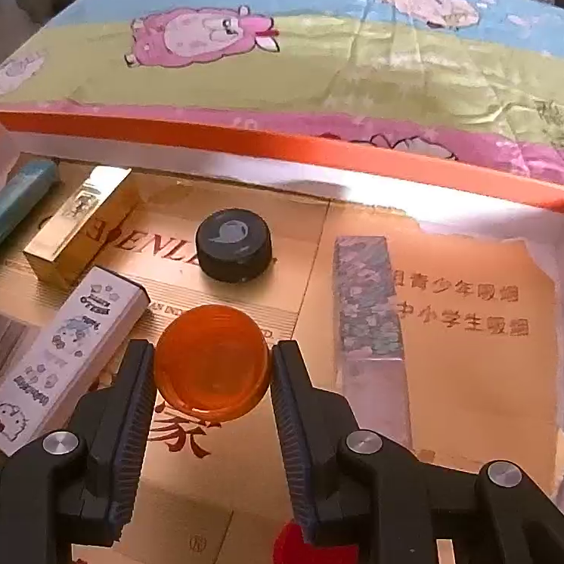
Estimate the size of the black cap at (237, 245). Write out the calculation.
Physical size: about 2.9 cm
Opposite edges: (196, 245), (271, 245)
Size in the image = 271 - 196 = 75 px
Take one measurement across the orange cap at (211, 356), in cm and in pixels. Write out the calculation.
Physical size: about 3.0 cm
Opposite edges: (211, 305), (211, 421)
Size in the image = 421 - 305 = 116 px
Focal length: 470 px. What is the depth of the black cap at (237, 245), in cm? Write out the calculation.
Distance from the camera = focal length * physical size / size in the image = 470 * 2.9 / 75 = 18.2 cm
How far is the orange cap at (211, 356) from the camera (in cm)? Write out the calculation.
Distance from the camera = focal length * physical size / size in the image = 470 * 3.0 / 116 = 12.2 cm
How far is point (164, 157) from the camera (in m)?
0.217
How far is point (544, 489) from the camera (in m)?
0.107
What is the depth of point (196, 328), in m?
0.120
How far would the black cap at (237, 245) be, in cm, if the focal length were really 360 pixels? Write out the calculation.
Distance from the camera = focal length * physical size / size in the image = 360 * 2.9 / 75 = 13.9 cm
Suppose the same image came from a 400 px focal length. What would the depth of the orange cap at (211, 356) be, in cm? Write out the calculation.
Distance from the camera = focal length * physical size / size in the image = 400 * 3.0 / 116 = 10.3 cm
